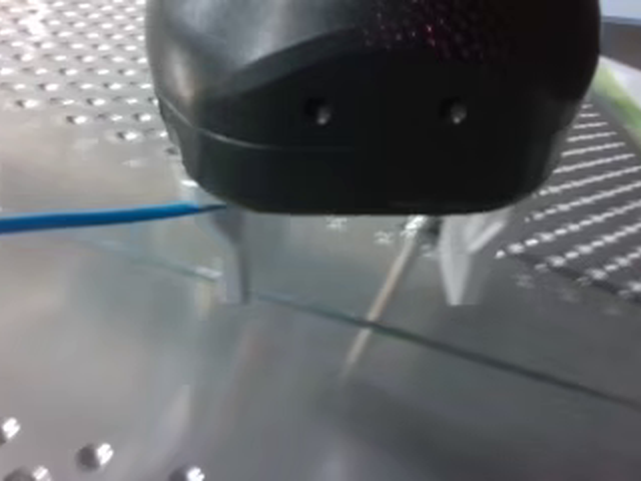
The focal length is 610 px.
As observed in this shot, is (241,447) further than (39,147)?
No

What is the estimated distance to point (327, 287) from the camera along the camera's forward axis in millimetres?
202

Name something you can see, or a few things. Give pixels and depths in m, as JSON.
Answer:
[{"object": "slim post", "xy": [383, 293], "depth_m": 0.210}]

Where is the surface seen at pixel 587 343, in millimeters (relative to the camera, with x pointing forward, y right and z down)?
(226, 98, 38)

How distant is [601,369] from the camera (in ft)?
0.707

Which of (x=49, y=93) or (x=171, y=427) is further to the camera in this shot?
(x=49, y=93)

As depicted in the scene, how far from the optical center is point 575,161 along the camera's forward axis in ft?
1.298

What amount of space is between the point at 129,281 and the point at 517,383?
0.124m

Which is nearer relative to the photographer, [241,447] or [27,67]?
[241,447]

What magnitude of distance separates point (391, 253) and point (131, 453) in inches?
5.12

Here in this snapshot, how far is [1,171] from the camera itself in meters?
0.197

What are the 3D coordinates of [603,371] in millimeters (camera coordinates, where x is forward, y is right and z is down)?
(215, 99, 46)

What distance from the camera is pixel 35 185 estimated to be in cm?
19.7

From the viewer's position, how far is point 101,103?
0.846ft

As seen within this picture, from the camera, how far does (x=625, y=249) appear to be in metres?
0.306

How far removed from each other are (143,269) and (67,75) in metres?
0.134

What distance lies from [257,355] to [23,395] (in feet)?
0.194

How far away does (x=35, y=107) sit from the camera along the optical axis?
0.237 meters
